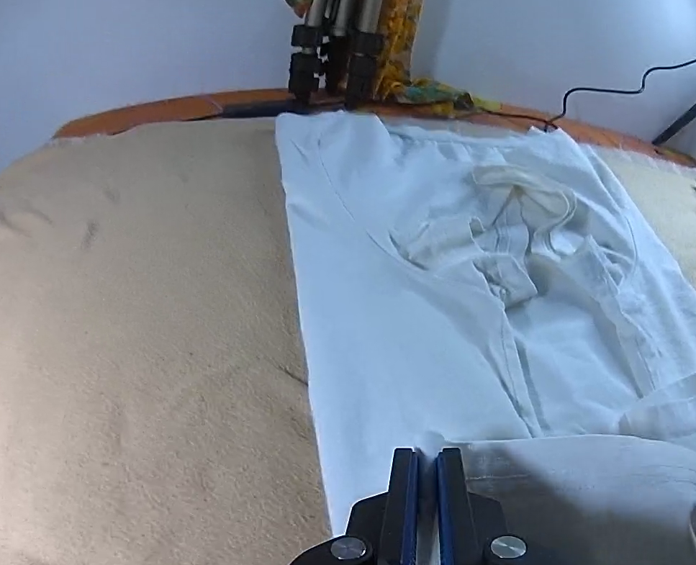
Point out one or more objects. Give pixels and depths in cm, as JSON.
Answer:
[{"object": "white shirt", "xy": [471, 316], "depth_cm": 18.7}]

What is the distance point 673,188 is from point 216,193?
1.401ft

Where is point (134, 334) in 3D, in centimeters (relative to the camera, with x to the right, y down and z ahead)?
(-9.7, 2.0, 18.0)

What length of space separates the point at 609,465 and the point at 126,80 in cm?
49.1

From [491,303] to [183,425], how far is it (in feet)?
0.464

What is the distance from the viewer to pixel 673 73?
400mm

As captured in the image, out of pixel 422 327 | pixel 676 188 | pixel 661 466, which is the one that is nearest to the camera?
pixel 661 466

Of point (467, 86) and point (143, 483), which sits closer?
point (143, 483)

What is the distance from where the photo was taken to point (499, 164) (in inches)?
12.05

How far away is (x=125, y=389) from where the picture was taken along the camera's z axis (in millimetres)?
161

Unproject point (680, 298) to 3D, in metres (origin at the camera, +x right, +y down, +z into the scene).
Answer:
(0.203, 0.003, 0.215)

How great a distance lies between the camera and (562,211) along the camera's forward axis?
25.2cm

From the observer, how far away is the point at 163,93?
397 millimetres

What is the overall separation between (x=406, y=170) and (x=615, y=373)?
0.584 ft

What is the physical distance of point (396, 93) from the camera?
1.275 feet

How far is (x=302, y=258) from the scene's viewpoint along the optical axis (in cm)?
21.1

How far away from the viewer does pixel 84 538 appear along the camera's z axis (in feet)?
0.381

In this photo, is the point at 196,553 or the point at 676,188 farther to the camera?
the point at 676,188
